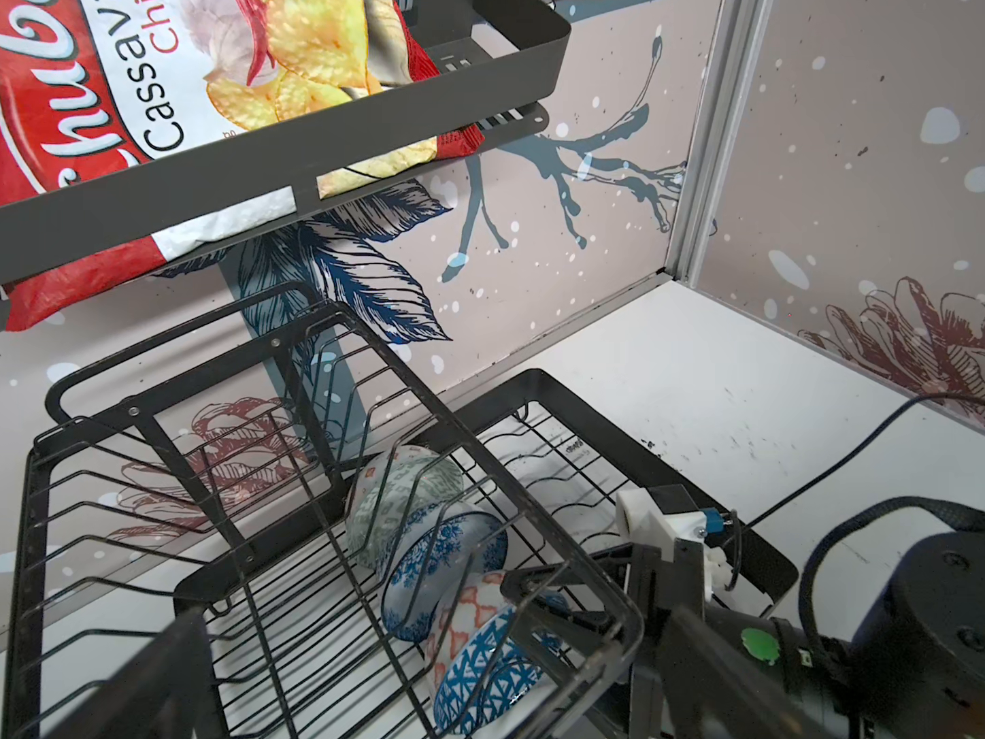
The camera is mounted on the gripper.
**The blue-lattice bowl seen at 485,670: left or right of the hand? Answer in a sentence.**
In the photo, the blue-lattice bowl seen at 485,670 is found to the right of the gripper.

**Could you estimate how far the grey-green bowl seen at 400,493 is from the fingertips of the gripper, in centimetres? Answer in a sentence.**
The distance separating the grey-green bowl seen at 400,493 from the fingertips is 29.4 centimetres.

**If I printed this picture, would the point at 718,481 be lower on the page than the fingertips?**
No.

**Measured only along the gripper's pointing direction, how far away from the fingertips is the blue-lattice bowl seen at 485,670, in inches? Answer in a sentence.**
Only counting the approach direction, the blue-lattice bowl seen at 485,670 is forward of the fingertip plane by 4.4 inches.

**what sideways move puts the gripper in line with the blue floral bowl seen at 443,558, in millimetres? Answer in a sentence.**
The lateral move that lines the hand up with the blue floral bowl seen at 443,558 is 13 millimetres right.

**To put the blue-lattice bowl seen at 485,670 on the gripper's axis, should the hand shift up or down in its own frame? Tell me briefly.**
Move the gripper down.

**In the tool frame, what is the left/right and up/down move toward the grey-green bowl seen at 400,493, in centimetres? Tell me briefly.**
The gripper should go 2.1 centimetres left and 17.1 centimetres down.

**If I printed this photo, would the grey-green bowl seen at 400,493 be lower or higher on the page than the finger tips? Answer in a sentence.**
In the photo, the grey-green bowl seen at 400,493 appears higher than the finger tips.

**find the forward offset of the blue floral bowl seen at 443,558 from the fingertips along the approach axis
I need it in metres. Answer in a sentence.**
To be level with the blue floral bowl seen at 443,558, the gripper must still advance 0.191 metres.

